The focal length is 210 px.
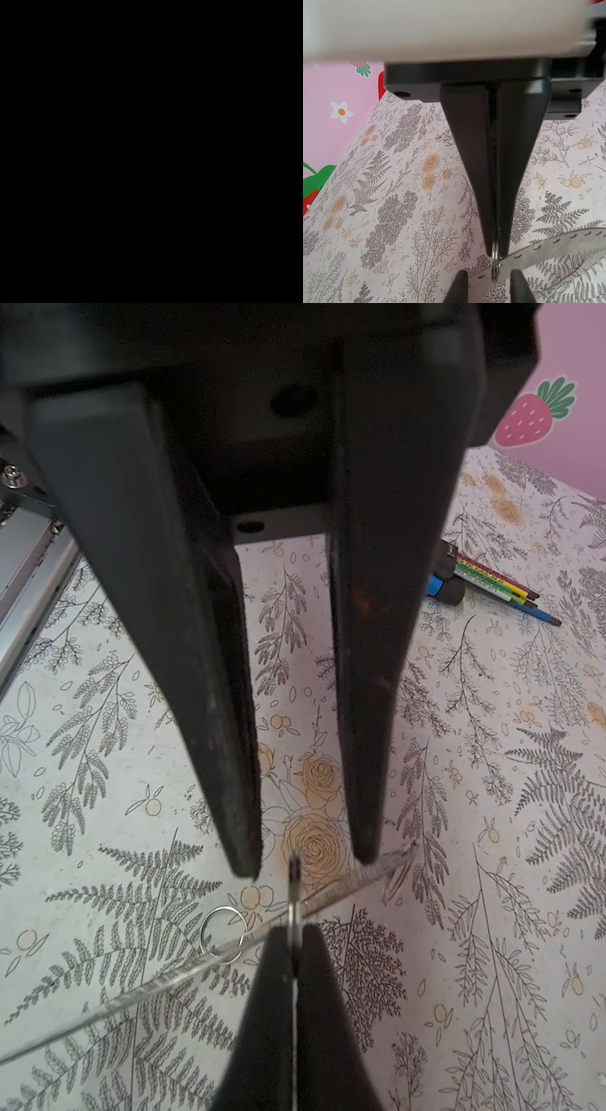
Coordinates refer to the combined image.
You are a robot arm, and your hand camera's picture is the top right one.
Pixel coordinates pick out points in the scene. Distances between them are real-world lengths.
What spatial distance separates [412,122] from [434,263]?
343mm

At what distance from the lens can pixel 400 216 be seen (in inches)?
14.87

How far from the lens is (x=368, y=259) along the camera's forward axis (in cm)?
36.2

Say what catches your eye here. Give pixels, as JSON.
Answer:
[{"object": "keyring", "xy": [572, 244]}]

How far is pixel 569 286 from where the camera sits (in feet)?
0.618

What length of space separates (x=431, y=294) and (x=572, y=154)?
24.9cm

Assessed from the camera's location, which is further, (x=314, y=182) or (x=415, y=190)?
(x=314, y=182)

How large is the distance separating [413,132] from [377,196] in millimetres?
152

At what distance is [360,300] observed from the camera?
32.3cm

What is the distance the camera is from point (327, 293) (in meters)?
0.368

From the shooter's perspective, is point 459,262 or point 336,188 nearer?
point 459,262

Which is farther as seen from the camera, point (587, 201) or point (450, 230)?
point (450, 230)

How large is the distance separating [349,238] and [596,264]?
406 millimetres

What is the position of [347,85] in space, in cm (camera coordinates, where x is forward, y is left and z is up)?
(70.7, 31.1, 18.4)

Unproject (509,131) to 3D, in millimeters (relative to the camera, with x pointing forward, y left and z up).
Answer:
(84, -23, 7)

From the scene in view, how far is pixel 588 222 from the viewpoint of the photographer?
0.209 metres

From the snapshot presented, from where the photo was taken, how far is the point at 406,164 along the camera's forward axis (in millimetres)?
456

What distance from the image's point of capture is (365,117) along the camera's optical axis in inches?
29.02
